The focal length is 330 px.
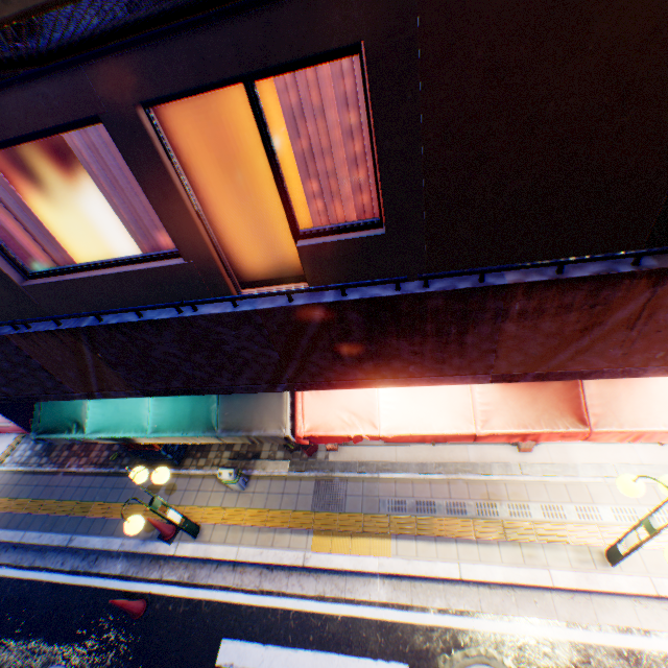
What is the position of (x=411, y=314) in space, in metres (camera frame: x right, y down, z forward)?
(0.64, -0.16, 2.76)

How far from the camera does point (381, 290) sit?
2.71m

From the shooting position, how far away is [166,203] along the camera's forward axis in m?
3.74

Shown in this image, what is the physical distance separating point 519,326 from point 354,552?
17.9ft

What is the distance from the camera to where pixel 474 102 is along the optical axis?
9.20 feet

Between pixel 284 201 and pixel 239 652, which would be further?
pixel 239 652

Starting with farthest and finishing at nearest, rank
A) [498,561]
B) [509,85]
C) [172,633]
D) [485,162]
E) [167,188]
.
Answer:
[172,633] > [498,561] > [167,188] > [485,162] > [509,85]

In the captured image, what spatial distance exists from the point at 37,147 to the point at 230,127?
2409mm

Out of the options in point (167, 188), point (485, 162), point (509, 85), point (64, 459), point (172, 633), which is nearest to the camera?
point (509, 85)

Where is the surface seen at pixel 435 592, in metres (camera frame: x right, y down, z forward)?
(1.72, 4.36, 5.64)

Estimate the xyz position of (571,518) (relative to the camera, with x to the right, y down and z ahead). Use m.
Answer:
(4.14, 3.21, 5.82)

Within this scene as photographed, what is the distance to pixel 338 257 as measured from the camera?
3.99 m

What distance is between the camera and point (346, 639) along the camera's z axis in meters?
5.47

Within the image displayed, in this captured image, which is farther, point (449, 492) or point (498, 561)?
point (449, 492)

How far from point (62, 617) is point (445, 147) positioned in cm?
1032

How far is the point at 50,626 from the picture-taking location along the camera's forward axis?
6516mm

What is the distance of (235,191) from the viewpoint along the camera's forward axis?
4023 millimetres

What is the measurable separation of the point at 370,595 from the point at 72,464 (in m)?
8.41

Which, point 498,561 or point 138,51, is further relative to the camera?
point 498,561

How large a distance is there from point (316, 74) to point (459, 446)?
272 inches

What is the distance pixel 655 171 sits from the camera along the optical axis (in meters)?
3.01

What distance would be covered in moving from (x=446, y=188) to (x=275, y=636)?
24.0ft

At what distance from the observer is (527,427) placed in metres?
4.35
